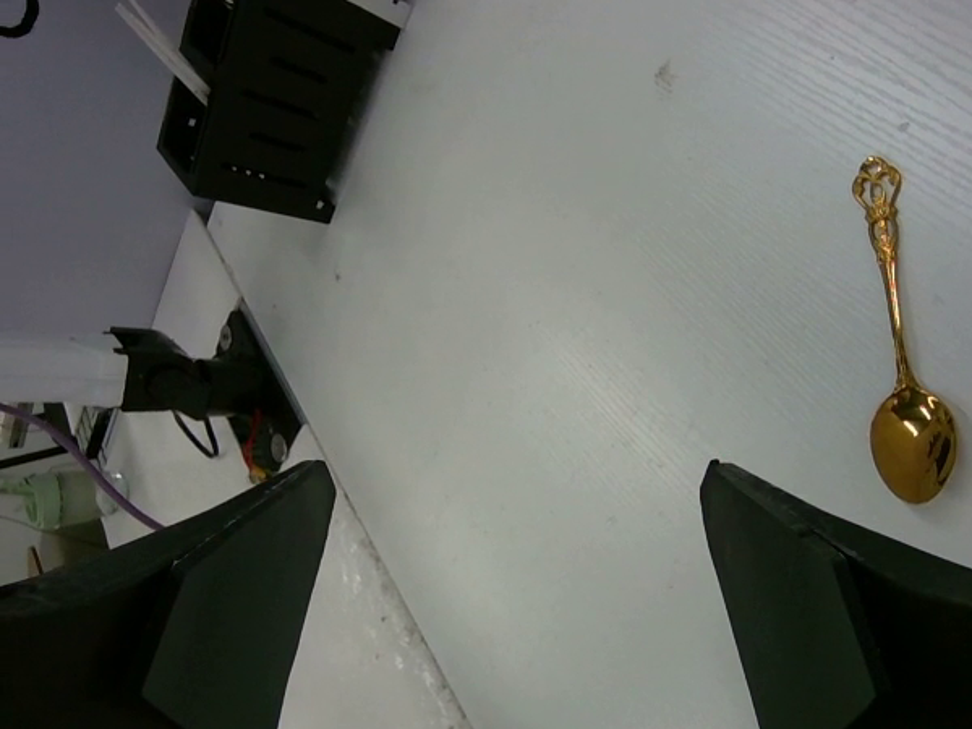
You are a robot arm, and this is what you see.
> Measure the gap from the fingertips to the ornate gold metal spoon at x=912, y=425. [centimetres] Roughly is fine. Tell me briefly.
It measures 22 cm.
